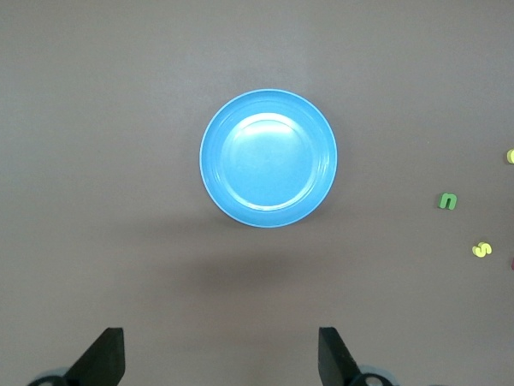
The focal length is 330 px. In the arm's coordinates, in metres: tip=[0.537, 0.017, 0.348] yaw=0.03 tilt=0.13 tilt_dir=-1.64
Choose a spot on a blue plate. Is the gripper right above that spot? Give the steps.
Blue plate: at (268, 157)
Going straight down, the gripper lands at: (238, 202)
Offset right in the image ≈ 0.045 m
Offset up in the image ≈ 0.064 m
Image right, in the arm's axes = (cos(yaw), sin(yaw)) = (cos(0.03), sin(0.03)) = (1.000, 0.030)
Image up, in the arm's axes = (-sin(yaw), cos(yaw)) = (-0.030, 1.000)
Move = offset right × image right + offset up × image up = 0.045 × (1.000, 0.030) + 0.064 × (-0.030, 1.000) = (0.043, 0.065) m
New position = tip + move = (0.537, 0.017) + (0.043, 0.065) = (0.580, 0.082) m
Length of the move = √(0.043² + 0.065²) = 0.078 m
Lined up (within 0.02 m)? 0.078 ≥ 0.02, so no
